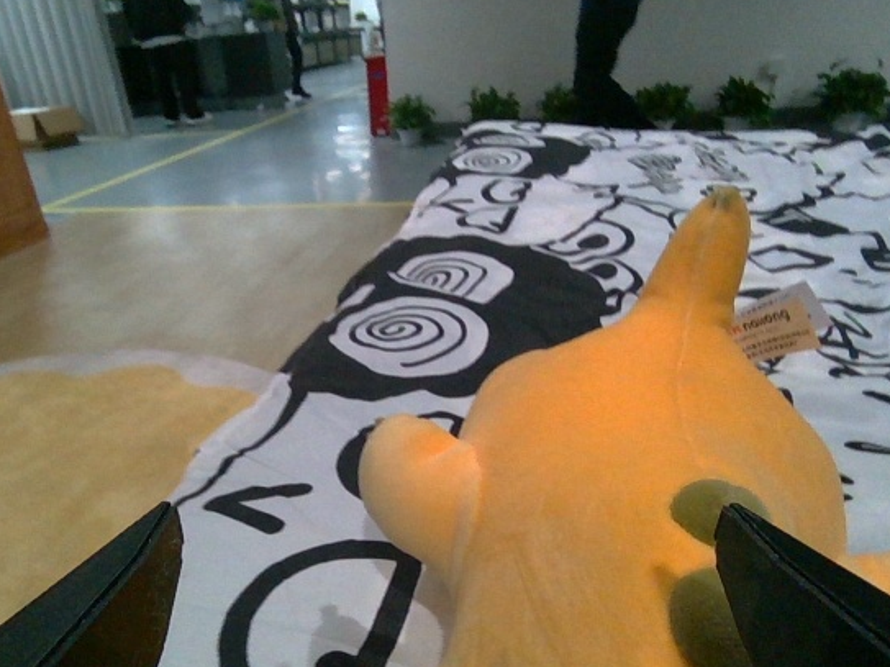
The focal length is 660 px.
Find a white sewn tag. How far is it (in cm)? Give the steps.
Position in the image: (779, 322)
Edges: (768, 294), (792, 353)
Apparent size = √((792 − 768)² + (353 − 294)²) = 64 px
Physical size ≈ 2.4 cm
Distance = focal length × physical size ÷ apparent size = 660 × 2.4 ÷ 64 = 24.8 cm
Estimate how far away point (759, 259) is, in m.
0.672
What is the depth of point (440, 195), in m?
0.911
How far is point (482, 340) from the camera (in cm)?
50.3
